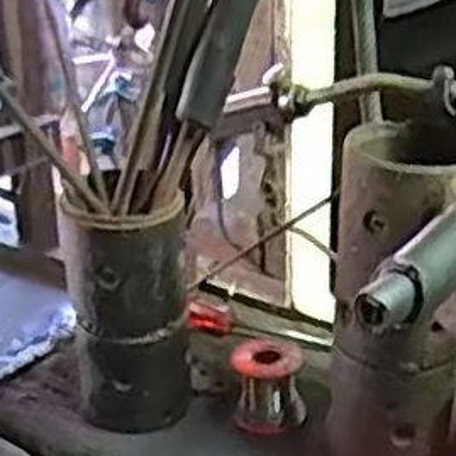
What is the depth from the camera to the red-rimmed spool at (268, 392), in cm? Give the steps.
Edges: (268, 338), (268, 435)
Physical size across the view ≈ 7.3 cm
Size in pixels = 435 - 338 = 97 px
Focal length ≈ 950 px
Distance = focal length * physical size / size in pixels = 950 * 7.3 / 97 = 71.5 cm
